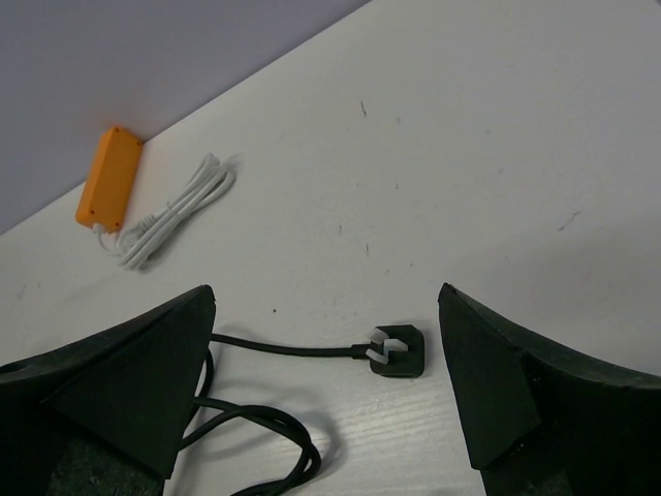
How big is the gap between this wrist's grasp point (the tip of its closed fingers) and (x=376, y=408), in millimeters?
168

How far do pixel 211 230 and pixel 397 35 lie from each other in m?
0.296

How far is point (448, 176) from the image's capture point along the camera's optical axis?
1.089 ft

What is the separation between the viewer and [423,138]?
360mm

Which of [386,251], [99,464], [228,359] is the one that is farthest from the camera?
[228,359]

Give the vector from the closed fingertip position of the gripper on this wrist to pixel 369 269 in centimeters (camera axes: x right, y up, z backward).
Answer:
(3.0, -0.1, -18.4)

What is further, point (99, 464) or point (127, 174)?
point (127, 174)

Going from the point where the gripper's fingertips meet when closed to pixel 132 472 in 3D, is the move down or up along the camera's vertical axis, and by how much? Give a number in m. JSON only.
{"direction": "down", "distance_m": 0.034}

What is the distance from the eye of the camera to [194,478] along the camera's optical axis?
0.333 metres

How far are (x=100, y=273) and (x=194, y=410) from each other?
28.3 centimetres

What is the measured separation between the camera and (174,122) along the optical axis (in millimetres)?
605

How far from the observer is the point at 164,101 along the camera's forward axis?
0.573 m

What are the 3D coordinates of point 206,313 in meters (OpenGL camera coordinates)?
(-0.046, -0.024, -0.141)

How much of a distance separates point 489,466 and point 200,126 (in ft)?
1.844

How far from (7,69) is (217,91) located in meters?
0.253

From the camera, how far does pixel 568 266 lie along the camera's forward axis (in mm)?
260

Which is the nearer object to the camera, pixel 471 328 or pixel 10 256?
pixel 471 328

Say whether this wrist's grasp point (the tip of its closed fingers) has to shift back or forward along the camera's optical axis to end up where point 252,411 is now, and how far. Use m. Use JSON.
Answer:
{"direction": "forward", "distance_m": 0.133}

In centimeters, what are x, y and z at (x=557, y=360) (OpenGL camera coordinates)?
(4.4, -2.3, -8.1)

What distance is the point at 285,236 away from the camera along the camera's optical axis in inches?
15.57

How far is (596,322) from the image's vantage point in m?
0.240

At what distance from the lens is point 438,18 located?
0.416 meters

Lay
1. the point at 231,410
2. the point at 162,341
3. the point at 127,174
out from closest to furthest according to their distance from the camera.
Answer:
the point at 162,341 < the point at 231,410 < the point at 127,174

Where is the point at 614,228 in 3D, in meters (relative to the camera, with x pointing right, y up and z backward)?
(0.176, 0.011, -0.256)

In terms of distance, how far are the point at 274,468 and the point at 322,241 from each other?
18.8cm

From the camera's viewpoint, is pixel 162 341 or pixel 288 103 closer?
pixel 162 341

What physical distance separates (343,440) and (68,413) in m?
0.246
